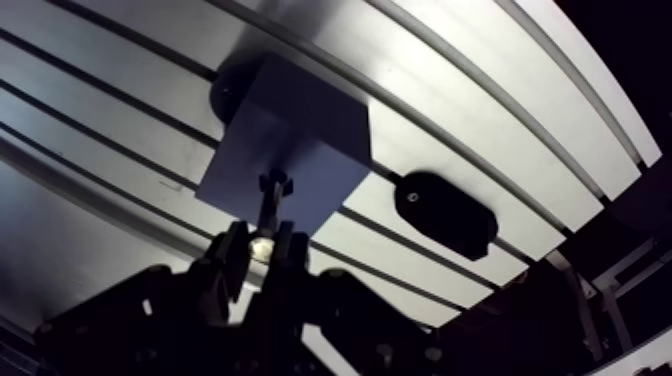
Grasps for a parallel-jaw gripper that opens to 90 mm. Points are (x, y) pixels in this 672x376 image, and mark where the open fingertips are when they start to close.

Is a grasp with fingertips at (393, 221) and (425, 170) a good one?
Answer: No

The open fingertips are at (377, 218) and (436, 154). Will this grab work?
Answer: No

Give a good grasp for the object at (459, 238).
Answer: [[436, 247], [493, 185]]

